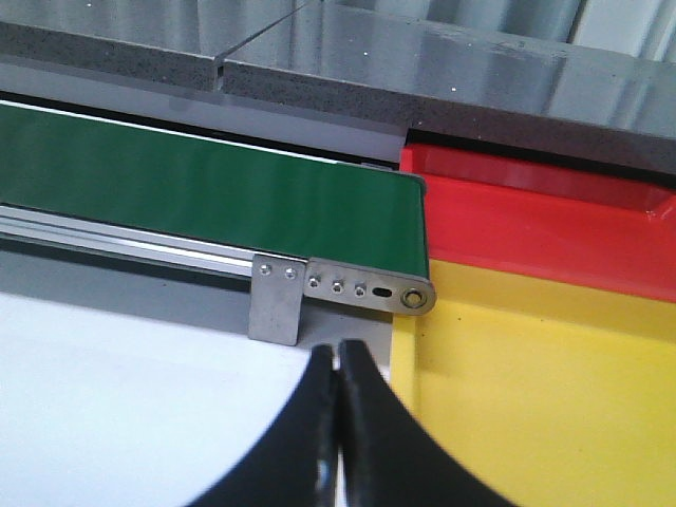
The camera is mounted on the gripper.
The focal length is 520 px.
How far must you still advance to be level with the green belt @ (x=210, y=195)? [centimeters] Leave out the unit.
25.7
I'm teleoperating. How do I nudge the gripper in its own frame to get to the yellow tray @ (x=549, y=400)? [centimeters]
right 13.5, down 14.4, forward 18.4
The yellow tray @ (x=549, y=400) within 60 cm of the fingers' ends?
Yes.
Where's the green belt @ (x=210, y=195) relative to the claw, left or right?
left
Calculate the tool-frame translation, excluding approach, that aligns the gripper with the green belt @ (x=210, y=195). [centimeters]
left 9.2, down 2.8
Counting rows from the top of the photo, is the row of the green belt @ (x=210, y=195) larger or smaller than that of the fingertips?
Smaller.
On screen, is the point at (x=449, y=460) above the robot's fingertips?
No.
